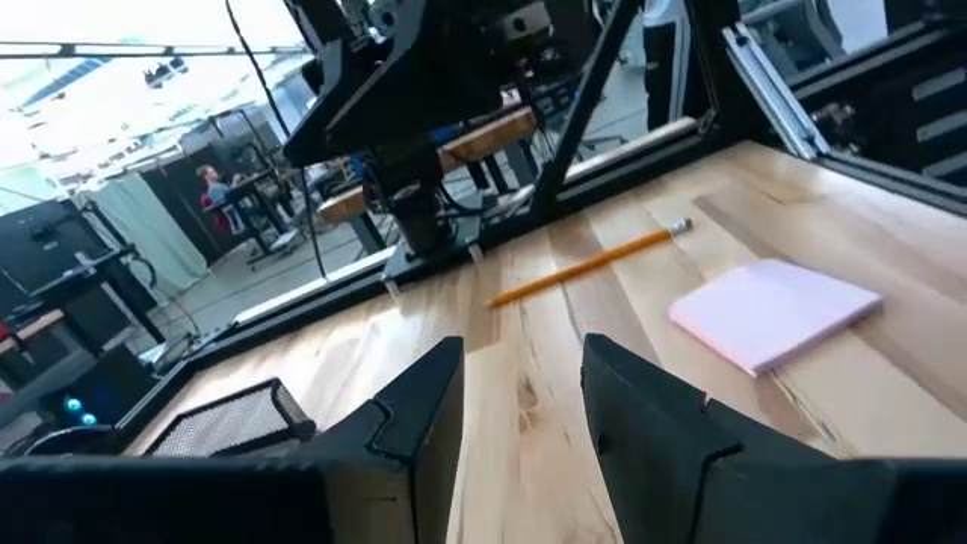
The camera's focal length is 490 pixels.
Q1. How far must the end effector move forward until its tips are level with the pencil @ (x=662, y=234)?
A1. Roughly 29.5 centimeters.

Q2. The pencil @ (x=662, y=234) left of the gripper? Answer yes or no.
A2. No.

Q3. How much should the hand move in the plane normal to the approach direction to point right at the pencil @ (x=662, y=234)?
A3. Right by 13.4 centimeters, then down by 5.0 centimeters.

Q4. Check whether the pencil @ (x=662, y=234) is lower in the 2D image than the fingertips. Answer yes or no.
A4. No.

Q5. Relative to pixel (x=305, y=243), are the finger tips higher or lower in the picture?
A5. Lower.

